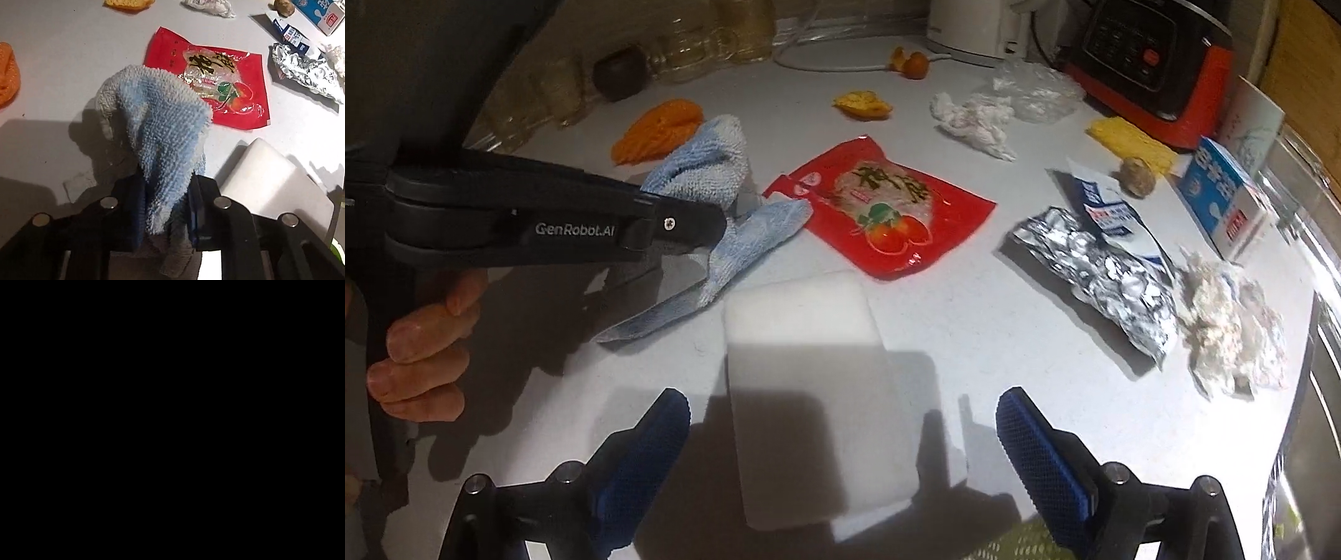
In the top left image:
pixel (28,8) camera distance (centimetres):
19.5
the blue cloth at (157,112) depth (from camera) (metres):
0.100
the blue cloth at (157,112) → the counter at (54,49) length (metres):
0.152
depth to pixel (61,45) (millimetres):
181
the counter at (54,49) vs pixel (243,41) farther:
pixel (243,41)
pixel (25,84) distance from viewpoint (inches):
6.3
